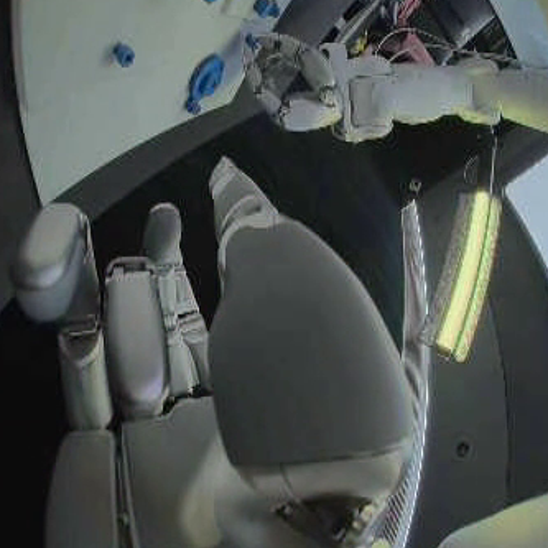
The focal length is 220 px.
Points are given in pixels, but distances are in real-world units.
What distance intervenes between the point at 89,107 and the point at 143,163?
18.1 cm

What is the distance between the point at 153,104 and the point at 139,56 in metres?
0.080

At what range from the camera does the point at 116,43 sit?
106mm

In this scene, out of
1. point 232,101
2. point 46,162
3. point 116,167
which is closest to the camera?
point 46,162

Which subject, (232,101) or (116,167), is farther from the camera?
(232,101)

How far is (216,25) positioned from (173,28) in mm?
74

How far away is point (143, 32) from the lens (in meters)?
0.122

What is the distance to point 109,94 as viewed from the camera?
0.458 feet

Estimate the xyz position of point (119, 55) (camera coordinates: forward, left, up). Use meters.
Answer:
(0.108, 0.113, 0.137)

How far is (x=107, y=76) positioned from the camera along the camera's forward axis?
0.123m

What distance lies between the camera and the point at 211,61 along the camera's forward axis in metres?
0.237

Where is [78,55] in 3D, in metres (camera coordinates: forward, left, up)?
(0.083, 0.132, 0.126)

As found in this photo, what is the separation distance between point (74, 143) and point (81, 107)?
1.44 inches

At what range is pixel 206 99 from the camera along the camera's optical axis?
325 millimetres

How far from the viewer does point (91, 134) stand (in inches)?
6.00

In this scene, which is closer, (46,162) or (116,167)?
(46,162)

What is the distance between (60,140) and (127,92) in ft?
0.261

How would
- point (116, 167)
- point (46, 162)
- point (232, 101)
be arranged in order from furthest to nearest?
1. point (232, 101)
2. point (116, 167)
3. point (46, 162)

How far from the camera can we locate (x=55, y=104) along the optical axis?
91 millimetres

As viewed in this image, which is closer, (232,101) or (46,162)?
(46,162)

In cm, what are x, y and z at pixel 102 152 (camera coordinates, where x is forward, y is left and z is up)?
(18.9, 19.5, 11.5)

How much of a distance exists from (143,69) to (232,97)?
299 millimetres

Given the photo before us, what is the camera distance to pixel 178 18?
0.465 ft
